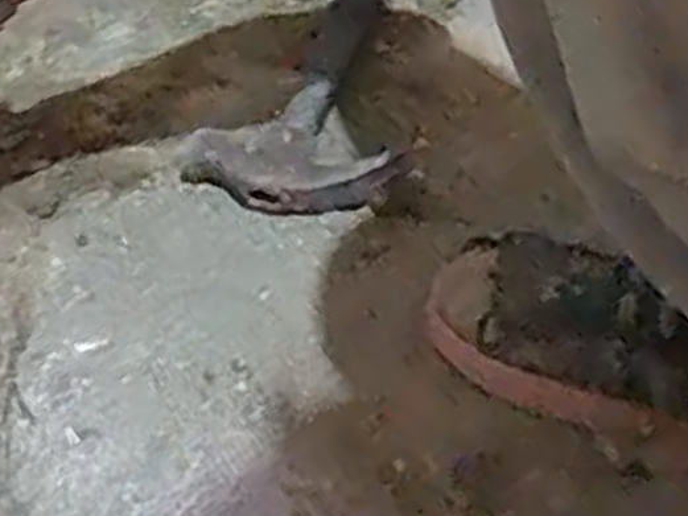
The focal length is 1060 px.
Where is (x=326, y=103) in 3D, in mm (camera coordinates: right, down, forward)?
(-11, -94, 646)

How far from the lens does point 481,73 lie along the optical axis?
0.688 meters

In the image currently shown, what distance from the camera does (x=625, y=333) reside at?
0.526 m

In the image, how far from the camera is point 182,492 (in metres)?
0.513

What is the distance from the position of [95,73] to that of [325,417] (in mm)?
275

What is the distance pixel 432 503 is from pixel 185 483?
118mm

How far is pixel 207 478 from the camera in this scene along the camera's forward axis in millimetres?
518

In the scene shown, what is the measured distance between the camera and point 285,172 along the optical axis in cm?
59.9

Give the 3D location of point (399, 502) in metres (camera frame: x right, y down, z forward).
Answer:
(0.025, 0.116, 0.520)

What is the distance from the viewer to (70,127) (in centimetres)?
63.5

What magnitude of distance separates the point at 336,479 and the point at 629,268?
175 mm

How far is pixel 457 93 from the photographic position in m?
0.683

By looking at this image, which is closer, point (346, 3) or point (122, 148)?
point (122, 148)

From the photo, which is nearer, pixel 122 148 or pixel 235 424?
pixel 235 424

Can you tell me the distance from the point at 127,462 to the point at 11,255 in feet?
0.488

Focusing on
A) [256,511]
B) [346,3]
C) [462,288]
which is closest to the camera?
[256,511]

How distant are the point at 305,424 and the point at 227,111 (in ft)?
0.725

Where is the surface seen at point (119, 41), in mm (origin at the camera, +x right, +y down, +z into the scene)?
(-148, -143, 681)

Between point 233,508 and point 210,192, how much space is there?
0.196m

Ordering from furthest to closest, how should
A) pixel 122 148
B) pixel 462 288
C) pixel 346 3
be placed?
pixel 346 3 > pixel 122 148 > pixel 462 288

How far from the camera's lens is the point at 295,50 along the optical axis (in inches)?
26.90

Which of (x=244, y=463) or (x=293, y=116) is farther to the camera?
(x=293, y=116)

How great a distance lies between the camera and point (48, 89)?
65.1 centimetres
